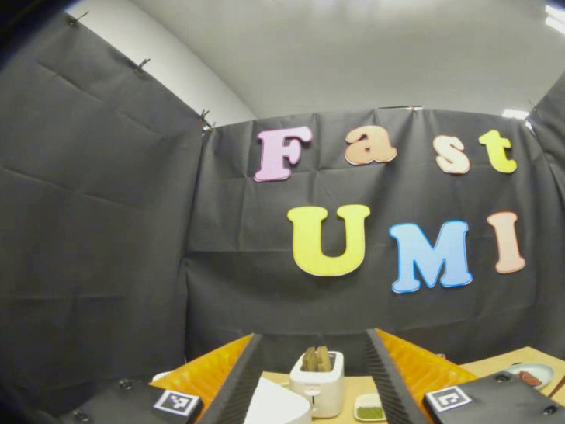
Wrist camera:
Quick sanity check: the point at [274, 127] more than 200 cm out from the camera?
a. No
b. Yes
a. No
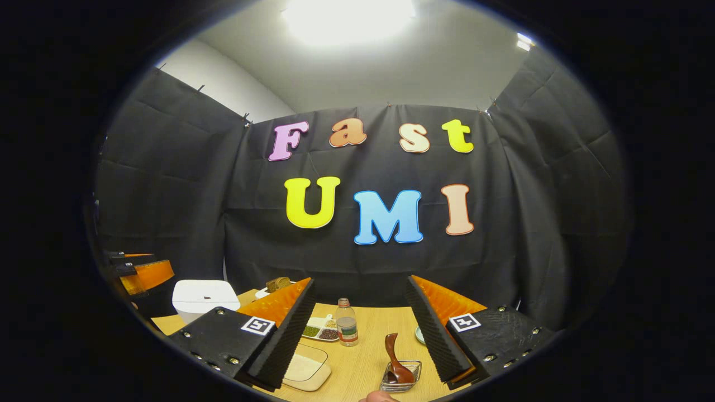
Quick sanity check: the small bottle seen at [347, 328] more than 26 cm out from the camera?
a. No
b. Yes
b. Yes
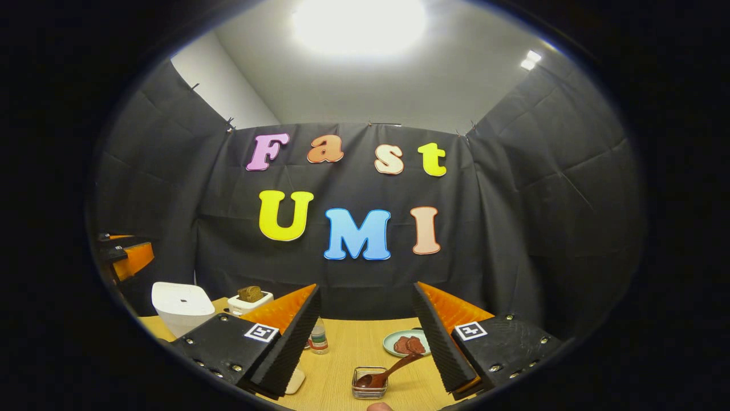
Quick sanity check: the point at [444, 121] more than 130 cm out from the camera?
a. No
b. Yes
b. Yes
